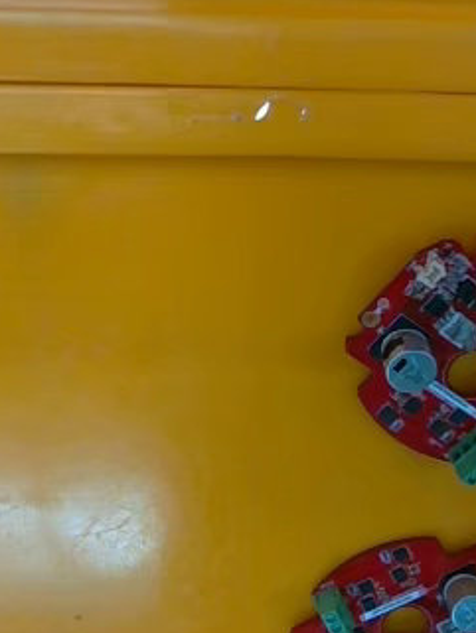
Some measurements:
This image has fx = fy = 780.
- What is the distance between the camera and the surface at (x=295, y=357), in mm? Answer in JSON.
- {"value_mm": 265}
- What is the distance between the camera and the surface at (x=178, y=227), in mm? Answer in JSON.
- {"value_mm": 245}
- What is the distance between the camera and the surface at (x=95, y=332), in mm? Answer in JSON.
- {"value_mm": 258}
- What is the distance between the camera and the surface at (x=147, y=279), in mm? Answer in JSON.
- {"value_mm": 251}
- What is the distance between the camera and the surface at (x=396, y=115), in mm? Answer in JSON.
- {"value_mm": 173}
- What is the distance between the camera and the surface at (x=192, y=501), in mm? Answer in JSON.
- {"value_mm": 286}
